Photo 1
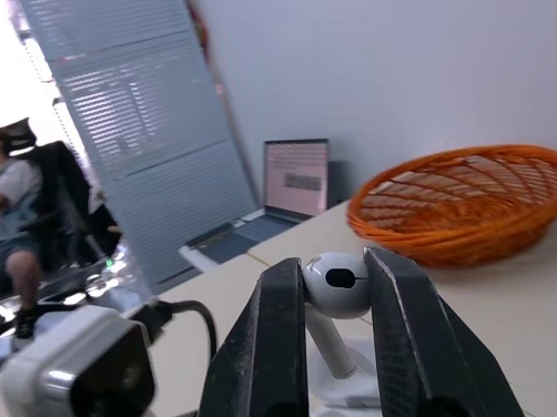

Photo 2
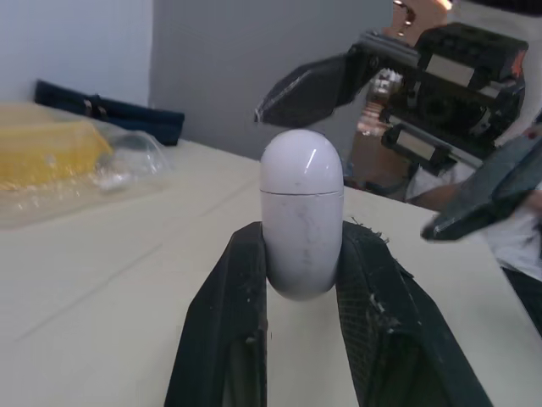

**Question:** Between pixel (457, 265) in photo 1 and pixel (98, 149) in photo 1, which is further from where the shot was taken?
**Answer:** Pixel (98, 149) in photo 1

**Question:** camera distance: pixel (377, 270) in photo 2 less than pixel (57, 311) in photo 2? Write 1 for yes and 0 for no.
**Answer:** 1

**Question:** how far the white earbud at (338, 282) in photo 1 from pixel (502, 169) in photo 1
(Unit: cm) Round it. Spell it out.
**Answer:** Fifty-nine centimetres

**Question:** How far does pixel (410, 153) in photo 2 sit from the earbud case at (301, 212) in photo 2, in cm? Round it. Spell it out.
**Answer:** Eleven centimetres

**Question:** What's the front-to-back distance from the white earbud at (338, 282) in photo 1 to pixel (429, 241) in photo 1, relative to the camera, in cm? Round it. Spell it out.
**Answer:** Thirty-six centimetres

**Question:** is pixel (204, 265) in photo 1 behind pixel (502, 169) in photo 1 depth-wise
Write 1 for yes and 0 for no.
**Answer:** 1

